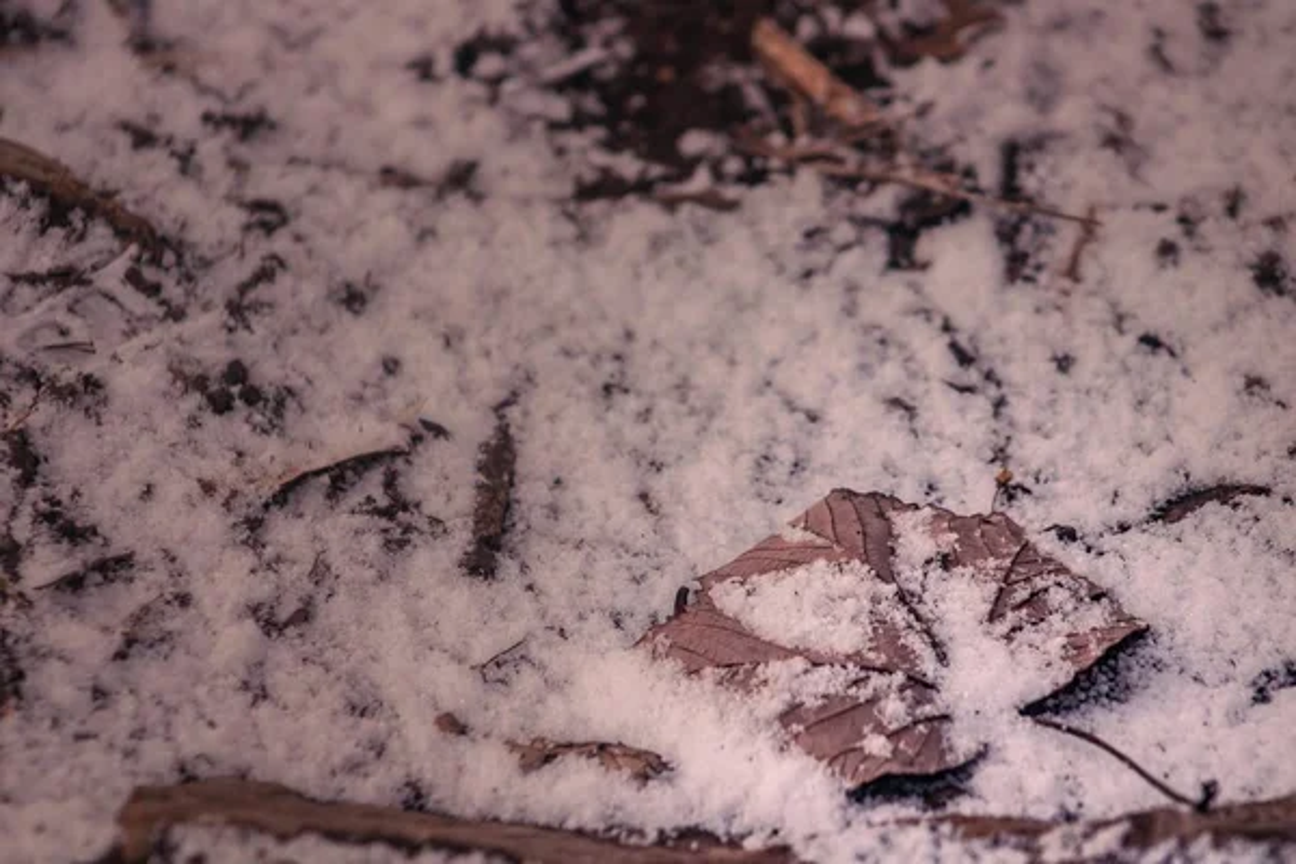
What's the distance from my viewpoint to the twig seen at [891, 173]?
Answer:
12.6 in.
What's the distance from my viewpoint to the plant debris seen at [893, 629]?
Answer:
9.5 in.
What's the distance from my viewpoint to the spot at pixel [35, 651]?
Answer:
9.2 in.
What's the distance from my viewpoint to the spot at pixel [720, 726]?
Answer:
9.3 in.
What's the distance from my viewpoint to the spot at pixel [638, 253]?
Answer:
12.2 in.
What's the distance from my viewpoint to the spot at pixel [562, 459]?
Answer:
10.9 in.
